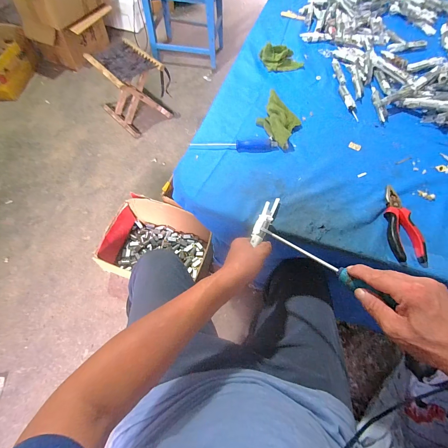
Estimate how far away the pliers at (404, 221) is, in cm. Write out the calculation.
Edge pixels: (386, 187), (426, 267)
Real size across the line of sight: about 16.6 cm
Apparent size = sqrt((426 - 386)^2 + (267 - 187)^2) = 89 px
Focal length: about 250 px
Depth = focal length * real size / apparent size = 250 * 16.6 / 89 = 46.6 cm
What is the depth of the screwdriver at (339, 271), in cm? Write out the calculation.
Edge pixels: (268, 229), (395, 308)
Real size across the line of sight: about 21.8 cm
Apparent size = sqrt((395 - 268)^2 + (308 - 229)^2) = 150 px
Depth = focal length * real size / apparent size = 250 * 21.8 / 150 = 36.3 cm
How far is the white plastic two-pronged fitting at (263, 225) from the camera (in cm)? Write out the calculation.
Edge pixels: (277, 198), (252, 246)
Real size across the line of sight: about 9.9 cm
Apparent size = sqrt((277 - 252)^2 + (246 - 198)^2) = 54 px
Depth = focal length * real size / apparent size = 250 * 9.9 / 54 = 45.8 cm
